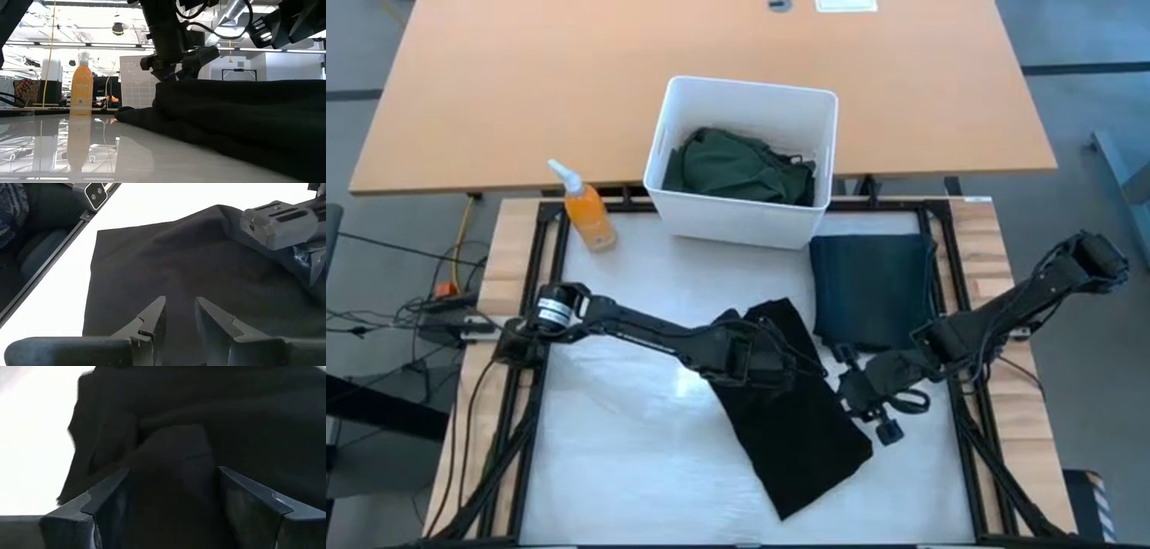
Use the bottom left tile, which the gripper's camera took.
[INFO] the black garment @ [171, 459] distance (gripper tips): 0.010 meters
